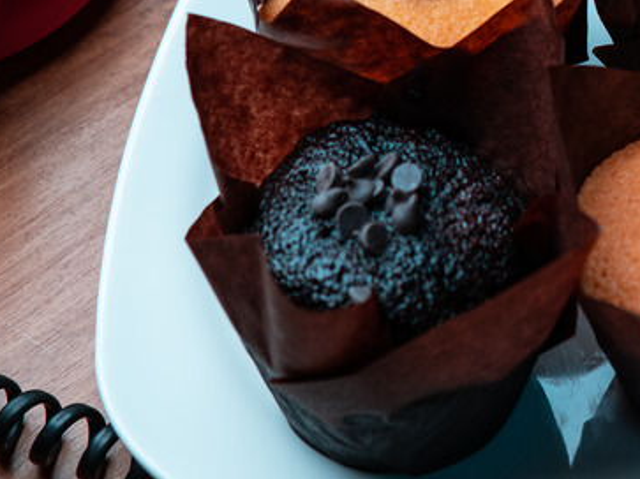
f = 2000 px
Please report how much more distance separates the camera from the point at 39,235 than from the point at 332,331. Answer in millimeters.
111
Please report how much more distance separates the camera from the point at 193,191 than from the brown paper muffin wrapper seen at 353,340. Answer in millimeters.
91
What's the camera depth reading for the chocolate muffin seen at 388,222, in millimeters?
443
